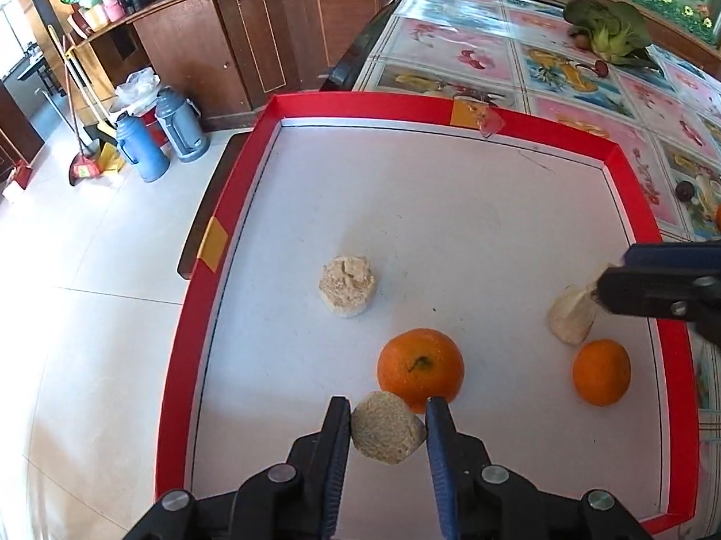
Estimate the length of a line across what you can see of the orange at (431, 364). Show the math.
True size ~ 3.4 cm
Endpoints: (380, 387), (460, 352)
Size in pixels = sqrt((460 - 380)**2 + (387 - 352)**2) = 87 px
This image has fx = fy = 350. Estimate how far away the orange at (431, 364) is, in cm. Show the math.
Distance from the camera = focal length * true size / size in pixels = 350 * 3.4 / 87 = 13.7 cm
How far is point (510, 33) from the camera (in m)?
0.330
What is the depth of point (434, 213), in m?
0.196
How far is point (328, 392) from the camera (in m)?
0.158
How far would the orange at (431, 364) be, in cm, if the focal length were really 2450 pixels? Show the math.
Distance from the camera = focal length * true size / size in pixels = 2450 * 3.4 / 87 = 95.7 cm
